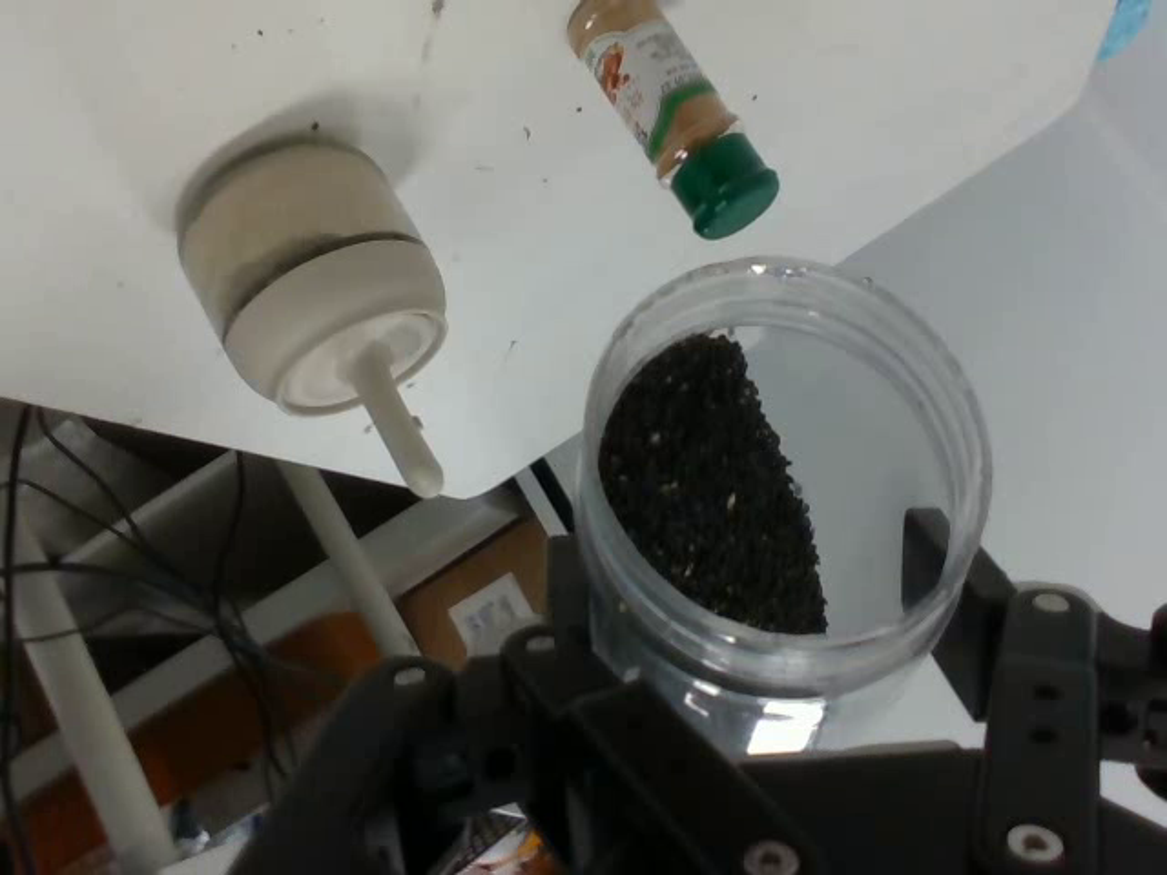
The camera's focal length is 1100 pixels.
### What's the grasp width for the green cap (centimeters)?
3.2 cm

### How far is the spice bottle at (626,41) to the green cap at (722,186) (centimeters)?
7.1 cm

